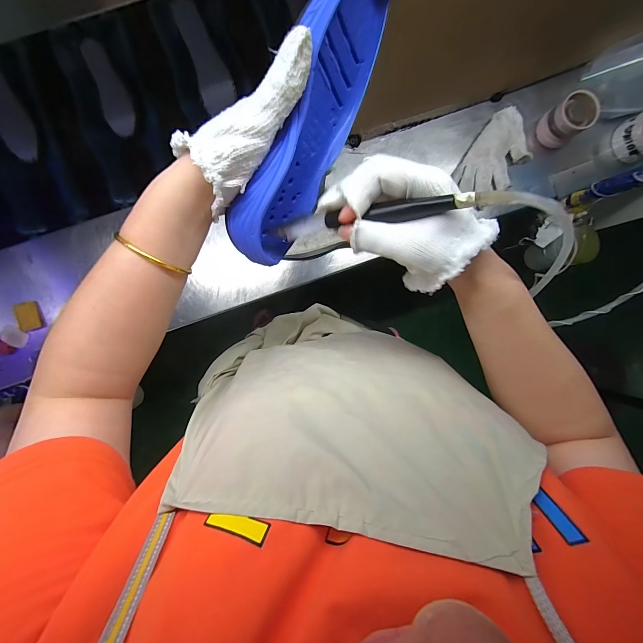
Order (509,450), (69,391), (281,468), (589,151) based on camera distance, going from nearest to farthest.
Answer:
1. (281,468)
2. (509,450)
3. (69,391)
4. (589,151)

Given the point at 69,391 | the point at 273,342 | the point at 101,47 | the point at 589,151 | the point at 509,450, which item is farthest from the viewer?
the point at 589,151

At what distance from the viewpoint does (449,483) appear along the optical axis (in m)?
0.180

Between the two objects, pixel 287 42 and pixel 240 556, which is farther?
pixel 287 42

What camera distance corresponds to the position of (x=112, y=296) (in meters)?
0.236

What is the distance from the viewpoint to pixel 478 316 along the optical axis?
0.845 feet

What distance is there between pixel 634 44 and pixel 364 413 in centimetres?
86.1

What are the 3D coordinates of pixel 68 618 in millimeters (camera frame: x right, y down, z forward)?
(-107, 126, 131)

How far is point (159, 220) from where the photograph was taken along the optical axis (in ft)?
0.758

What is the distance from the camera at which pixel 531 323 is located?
9.88 inches

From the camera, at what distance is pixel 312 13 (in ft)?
0.697

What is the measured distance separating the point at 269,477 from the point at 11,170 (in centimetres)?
81.4

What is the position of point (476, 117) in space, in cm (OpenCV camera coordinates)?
(29.6, -38.9, 59.3)

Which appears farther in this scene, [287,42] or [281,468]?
[287,42]

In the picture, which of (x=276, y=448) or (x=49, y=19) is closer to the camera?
(x=276, y=448)

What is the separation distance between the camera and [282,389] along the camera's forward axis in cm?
23.2

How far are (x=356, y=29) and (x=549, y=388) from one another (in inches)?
12.96

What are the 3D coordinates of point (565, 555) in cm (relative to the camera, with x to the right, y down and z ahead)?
(12.4, 11.9, 15.8)

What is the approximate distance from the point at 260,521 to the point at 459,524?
10.5cm

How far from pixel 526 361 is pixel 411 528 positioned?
0.170 m

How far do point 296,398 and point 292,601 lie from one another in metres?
0.110

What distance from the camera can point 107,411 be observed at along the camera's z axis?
0.247 m

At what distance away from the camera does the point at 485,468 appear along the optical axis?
188 mm
